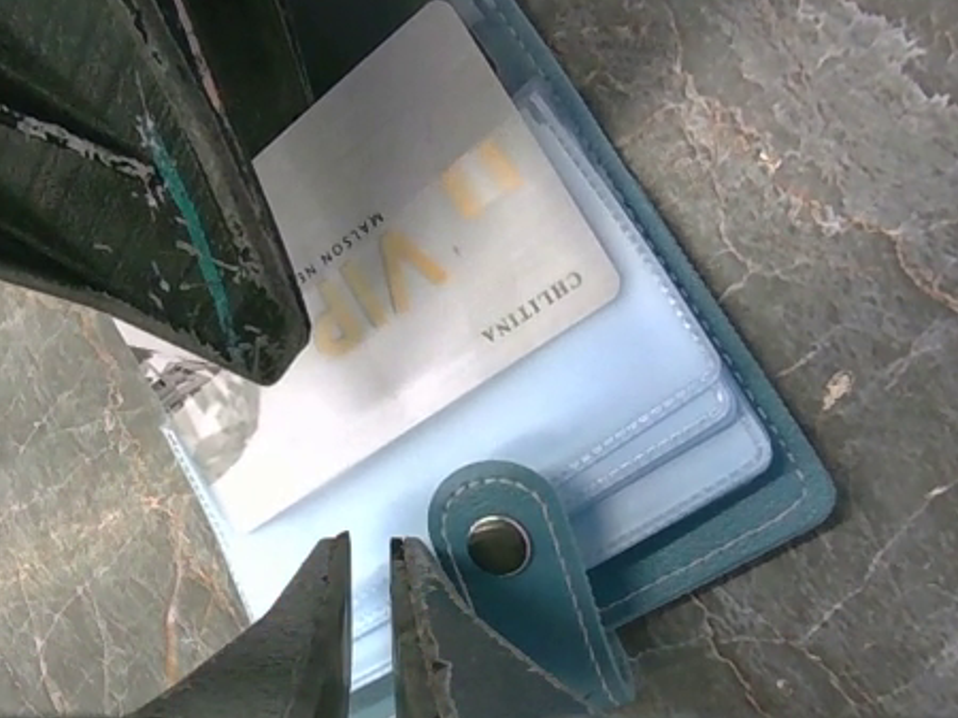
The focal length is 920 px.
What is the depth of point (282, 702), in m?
0.082
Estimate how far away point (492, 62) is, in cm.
14.8
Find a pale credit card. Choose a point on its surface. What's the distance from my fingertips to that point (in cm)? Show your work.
Where the fingertips would meet: at (369, 556), depth ~ 15.0 cm
Pale credit card: at (448, 256), depth ~ 15.1 cm
Ahead = object depth - fingertip depth = 15.1 - 15.0 = 0.1 cm
Right of the fingertips ~ 1.3 cm
Down from the fingertips ~ -4.9 cm
Straight-line distance = sqrt(ahead**2 + right**2 + down**2) = sqrt(0.1**2 + 1.3**2 + (-4.9)**2) = 5.1 cm
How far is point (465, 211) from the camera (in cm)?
14.9
